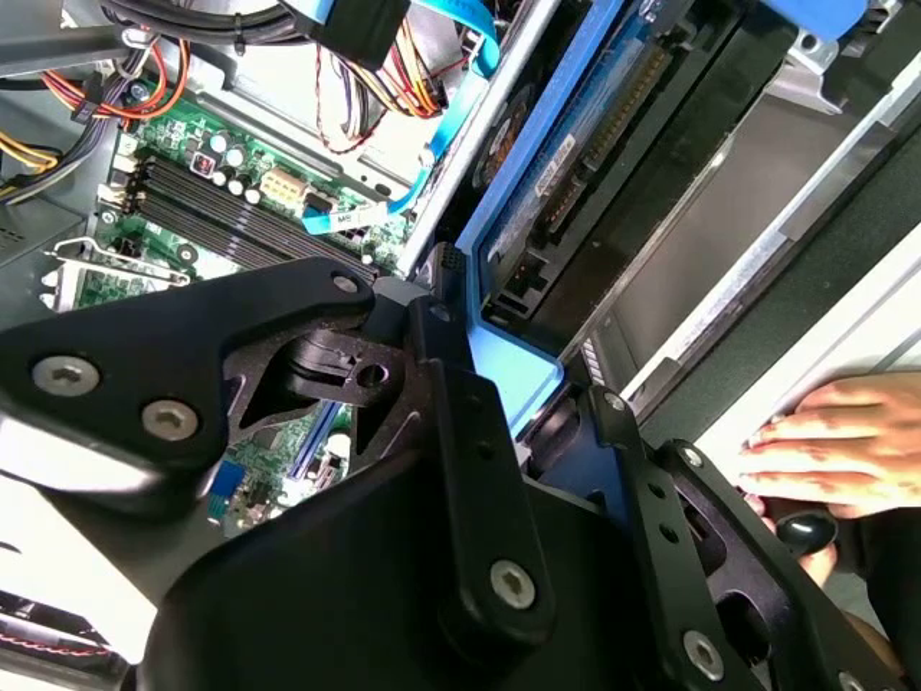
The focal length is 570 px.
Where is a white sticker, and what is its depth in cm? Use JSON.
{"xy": [371, 215], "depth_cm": 25.5}
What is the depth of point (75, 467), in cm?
6.0
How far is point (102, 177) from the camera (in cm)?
31.0
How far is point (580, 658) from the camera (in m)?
0.068
